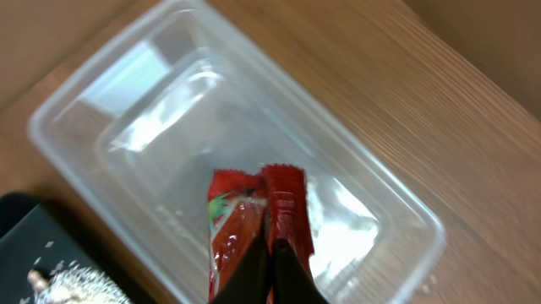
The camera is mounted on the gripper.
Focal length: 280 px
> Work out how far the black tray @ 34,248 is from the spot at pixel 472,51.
about 57.1 cm
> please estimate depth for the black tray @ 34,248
about 30.2 cm
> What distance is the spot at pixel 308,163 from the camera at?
about 33.0 cm
